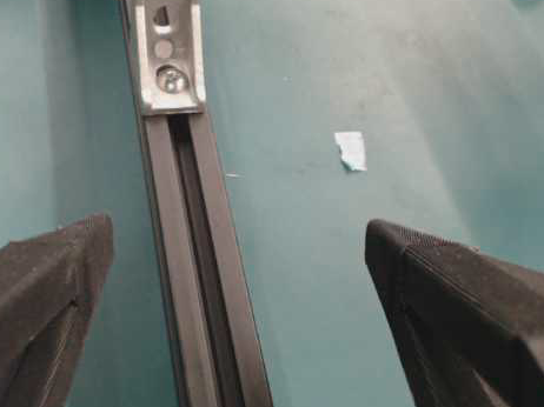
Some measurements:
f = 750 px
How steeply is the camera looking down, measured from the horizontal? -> roughly 53 degrees
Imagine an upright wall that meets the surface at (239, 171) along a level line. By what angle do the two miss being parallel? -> roughly 90 degrees
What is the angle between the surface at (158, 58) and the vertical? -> roughly 69 degrees
